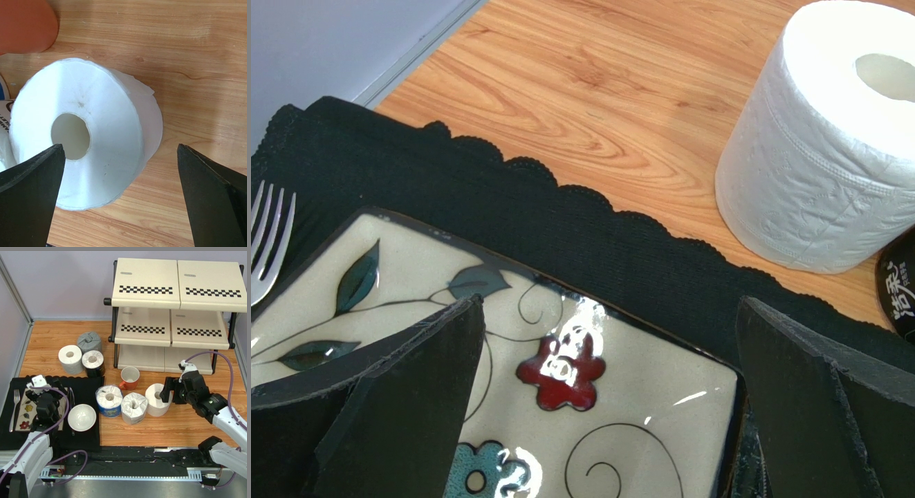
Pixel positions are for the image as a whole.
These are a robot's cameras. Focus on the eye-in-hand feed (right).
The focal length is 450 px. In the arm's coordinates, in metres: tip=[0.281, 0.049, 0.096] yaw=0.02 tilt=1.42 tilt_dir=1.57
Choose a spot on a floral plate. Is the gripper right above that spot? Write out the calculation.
Floral plate: pixel (508, 395)
Where the gripper would land: (592, 369)
Error right in the image ≈ -0.036 m
Error up in the image ≈ -0.012 m
Image right, in the arm's axes = (cos(yaw), sin(yaw)) = (cos(0.02), sin(0.02)) = (1.000, 0.020)
Image up, in the arm's axes = (-sin(yaw), cos(yaw)) = (-0.020, 1.000)
Move = error right · image right + error up · image up = -0.036 · (1.000, 0.020) + (-0.012) · (-0.020, 1.000) = (-0.036, -0.013) m
Goal = tip + move = (0.281, 0.049) + (-0.036, -0.013) = (0.245, 0.036) m
Distance to move = √((-0.036)² + (-0.013)²) = 0.038 m
Lined up (within 0.02 m)? 0.038 ≥ 0.02, so no
